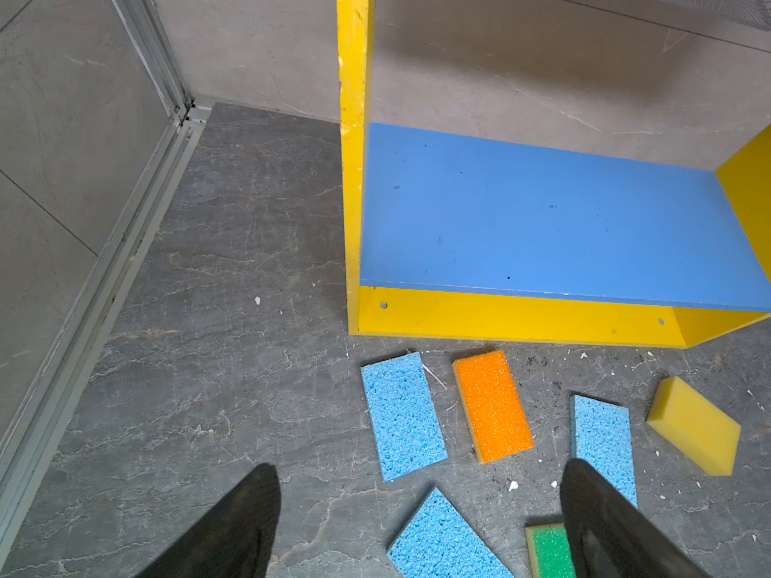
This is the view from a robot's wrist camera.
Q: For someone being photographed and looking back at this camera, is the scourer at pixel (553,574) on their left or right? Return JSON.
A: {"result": "left"}
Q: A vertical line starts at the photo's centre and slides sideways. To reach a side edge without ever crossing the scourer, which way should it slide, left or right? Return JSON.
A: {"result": "left"}
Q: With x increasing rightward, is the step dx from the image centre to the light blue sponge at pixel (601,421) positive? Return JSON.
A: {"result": "yes"}
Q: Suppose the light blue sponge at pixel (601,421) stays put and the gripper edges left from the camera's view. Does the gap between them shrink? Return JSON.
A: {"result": "no"}
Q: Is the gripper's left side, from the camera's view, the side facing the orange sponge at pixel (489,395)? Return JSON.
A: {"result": "no"}
